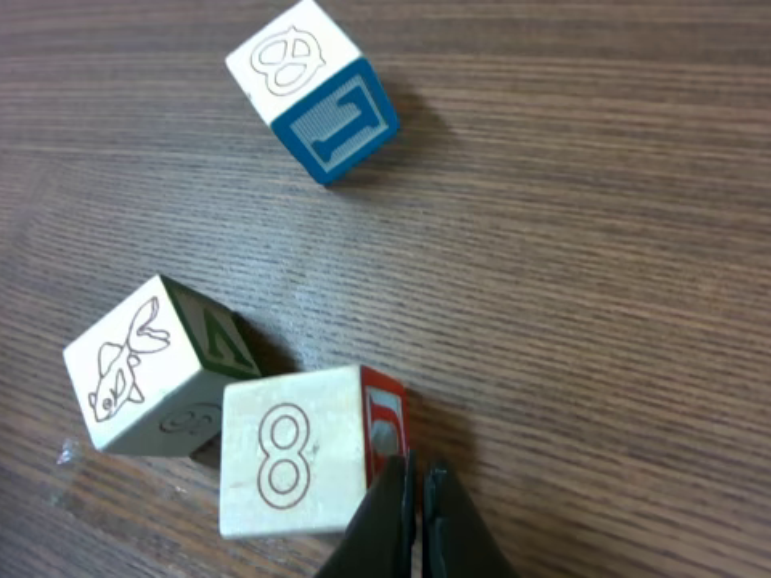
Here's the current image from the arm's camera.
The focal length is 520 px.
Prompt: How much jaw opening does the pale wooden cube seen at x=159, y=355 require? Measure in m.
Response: Approximately 0.042 m.

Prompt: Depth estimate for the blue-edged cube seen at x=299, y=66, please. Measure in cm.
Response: Approximately 12.9 cm.

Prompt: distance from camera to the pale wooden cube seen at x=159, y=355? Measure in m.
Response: Approximately 0.114 m.

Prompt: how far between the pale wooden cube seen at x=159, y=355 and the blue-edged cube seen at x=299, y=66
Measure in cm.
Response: Approximately 7.7 cm.

